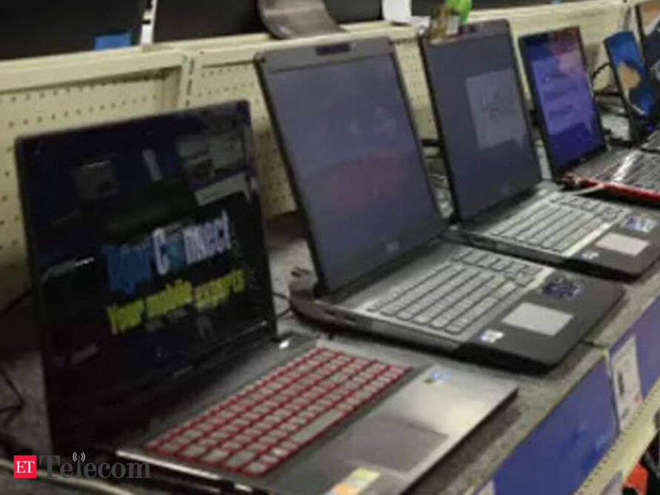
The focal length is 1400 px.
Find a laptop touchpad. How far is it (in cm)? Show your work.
Location: (395, 439)
Opposite edges: (334, 443), (441, 444)
Size in the image = sqrt((441 - 334)^2 + (444 - 443)^2) = 107 px
Real size: about 8.6 cm
Depth = focal length * real size / size in the image = 1400 * 8.6 / 107 = 112.5 cm
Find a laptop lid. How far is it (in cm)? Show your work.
Location: (140, 261)
Opposite edges: (92, 444), (183, 111)
Size in the image = sqrt((183 - 92)^2 + (444 - 111)^2) = 345 px
Real size: about 28.7 cm
Depth = focal length * real size / size in the image = 1400 * 28.7 / 345 = 116.5 cm
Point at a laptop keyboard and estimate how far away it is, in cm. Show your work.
Location: (279, 412)
Opposite edges: (149, 450), (405, 367)
Size in the image = sqrt((405 - 149)^2 + (450 - 367)^2) = 269 px
Real size: about 22.3 cm
Depth = focal length * real size / size in the image = 1400 * 22.3 / 269 = 116.1 cm
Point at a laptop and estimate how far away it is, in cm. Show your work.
Location: (404, 224)
Opposite edges: (258, 57), (531, 367)
Size in the image = sqrt((531 - 258)^2 + (367 - 57)^2) = 413 px
Real size: about 42.3 cm
Depth = focal length * real size / size in the image = 1400 * 42.3 / 413 = 143.4 cm
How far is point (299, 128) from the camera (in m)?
1.397
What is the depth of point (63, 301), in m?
1.098
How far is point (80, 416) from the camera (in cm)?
111.0
